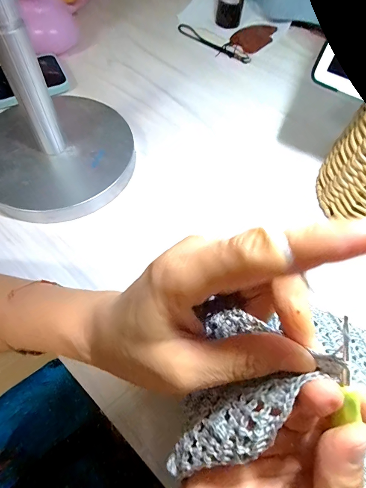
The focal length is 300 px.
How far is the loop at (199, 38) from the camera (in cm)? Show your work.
Endpoints: (177, 26), (250, 62)
Actual size ≈ 13.2 cm
Size in pixels = sqrt((250 - 177)^2 + (62 - 26)^2) = 81 px
Depth = focal length * actual size / size in pixels = 300 * 13.2 / 81 = 48.9 cm
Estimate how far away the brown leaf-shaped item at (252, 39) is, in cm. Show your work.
Endpoints: (229, 44), (277, 27)
Actual size ≈ 8.5 cm
Size in pixels = sqrt((277 - 229)^2 + (44 - 27)^2) = 51 px
Depth = focal length * actual size / size in pixels = 300 * 8.5 / 51 = 50.0 cm
